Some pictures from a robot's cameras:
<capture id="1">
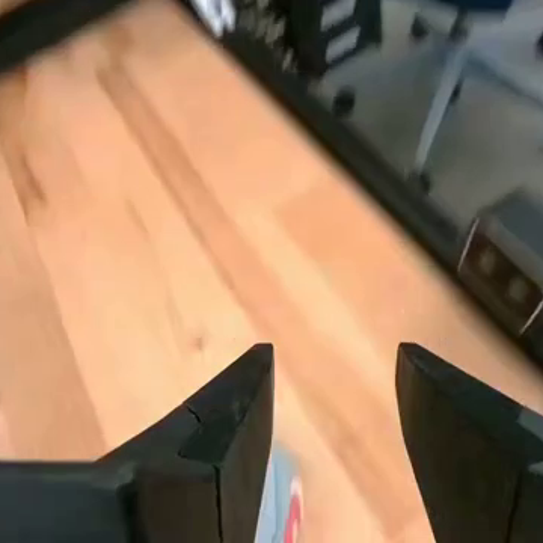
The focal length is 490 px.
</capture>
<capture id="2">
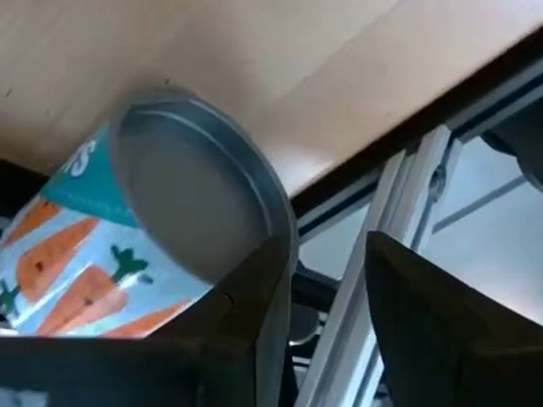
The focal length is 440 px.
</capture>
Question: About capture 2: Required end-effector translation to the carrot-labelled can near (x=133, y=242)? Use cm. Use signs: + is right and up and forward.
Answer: [-5, 0, 0]

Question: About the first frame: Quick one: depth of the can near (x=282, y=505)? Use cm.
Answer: 22

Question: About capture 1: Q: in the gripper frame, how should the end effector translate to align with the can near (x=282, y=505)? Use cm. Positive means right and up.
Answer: [-1, -11]

